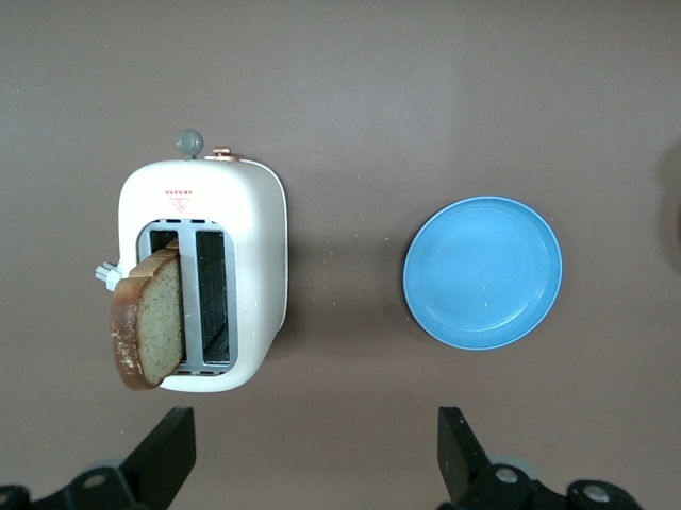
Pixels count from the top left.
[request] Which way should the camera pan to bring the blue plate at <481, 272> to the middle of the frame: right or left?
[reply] right
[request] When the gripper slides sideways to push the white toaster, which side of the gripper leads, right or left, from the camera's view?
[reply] left
